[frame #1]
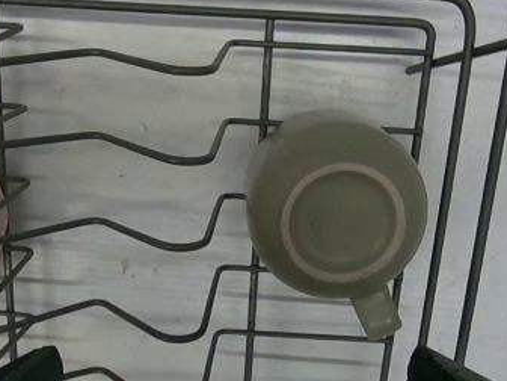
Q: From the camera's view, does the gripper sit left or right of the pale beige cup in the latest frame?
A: left
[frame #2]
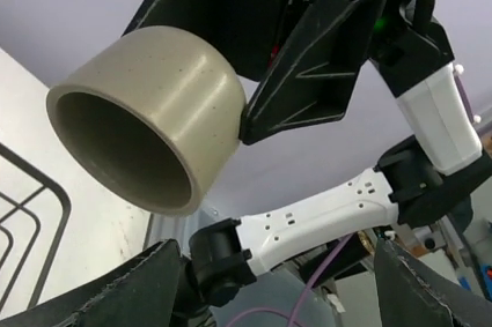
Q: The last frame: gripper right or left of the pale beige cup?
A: right
